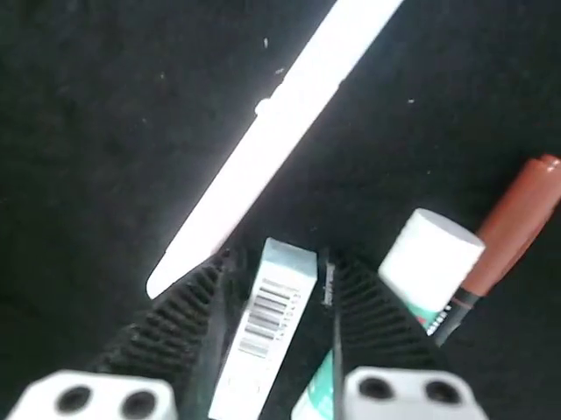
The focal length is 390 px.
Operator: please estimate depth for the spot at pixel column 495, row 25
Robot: 95 millimetres
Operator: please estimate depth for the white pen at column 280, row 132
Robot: 108 millimetres
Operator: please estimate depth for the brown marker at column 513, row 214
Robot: 105 millimetres
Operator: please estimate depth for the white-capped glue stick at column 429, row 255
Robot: 100 millimetres
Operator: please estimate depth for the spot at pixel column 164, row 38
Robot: 99 millimetres
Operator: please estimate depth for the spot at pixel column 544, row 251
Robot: 118 millimetres
